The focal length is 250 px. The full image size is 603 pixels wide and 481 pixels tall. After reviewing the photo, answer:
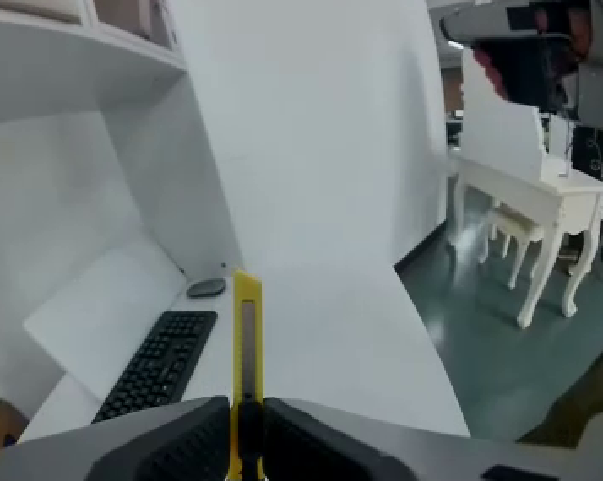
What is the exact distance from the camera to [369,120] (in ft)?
4.170

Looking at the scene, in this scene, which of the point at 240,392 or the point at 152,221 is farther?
the point at 152,221

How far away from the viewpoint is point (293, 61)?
2.923ft

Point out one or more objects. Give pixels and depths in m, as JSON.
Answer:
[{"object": "yellow utility knife", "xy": [249, 350], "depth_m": 0.105}]

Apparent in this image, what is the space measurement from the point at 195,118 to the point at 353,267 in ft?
1.611

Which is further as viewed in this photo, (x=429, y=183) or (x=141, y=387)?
(x=429, y=183)

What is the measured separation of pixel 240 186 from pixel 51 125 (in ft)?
1.936

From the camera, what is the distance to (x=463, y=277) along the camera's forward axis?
1782mm

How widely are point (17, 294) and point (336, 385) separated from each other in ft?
2.641

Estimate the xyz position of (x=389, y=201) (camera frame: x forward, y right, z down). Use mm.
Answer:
(1561, 529, -236)

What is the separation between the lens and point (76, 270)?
0.519 meters

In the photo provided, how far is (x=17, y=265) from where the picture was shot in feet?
1.321

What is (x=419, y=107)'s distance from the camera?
1662 millimetres

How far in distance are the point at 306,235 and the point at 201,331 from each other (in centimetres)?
74.0

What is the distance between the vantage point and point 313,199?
3.625ft

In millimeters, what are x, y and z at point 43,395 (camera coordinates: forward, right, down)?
(443, -785, 476)

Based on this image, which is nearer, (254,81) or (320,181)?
(254,81)

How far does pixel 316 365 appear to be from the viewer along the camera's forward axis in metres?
0.374
